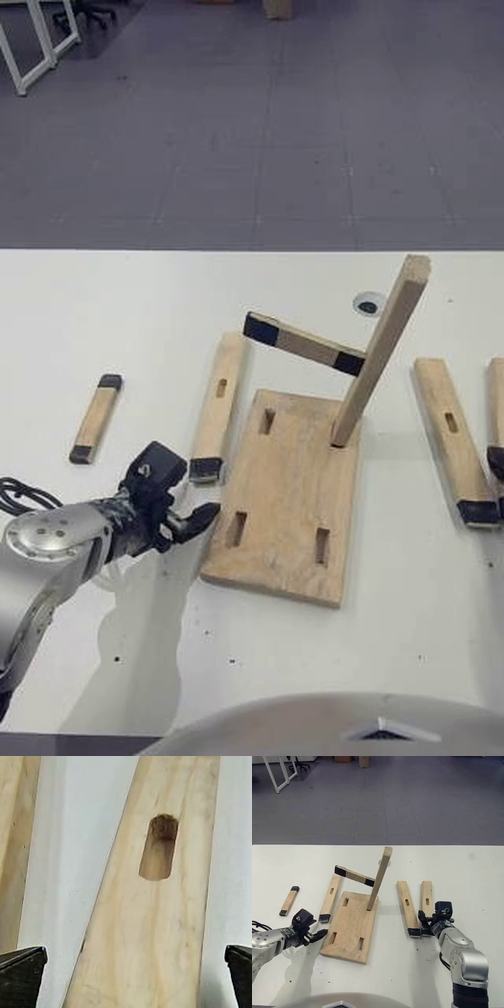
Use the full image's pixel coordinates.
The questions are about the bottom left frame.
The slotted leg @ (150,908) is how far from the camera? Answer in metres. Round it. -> 0.10 metres
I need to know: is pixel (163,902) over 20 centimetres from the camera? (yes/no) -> no
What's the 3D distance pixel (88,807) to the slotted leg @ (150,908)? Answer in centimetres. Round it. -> 9 centimetres
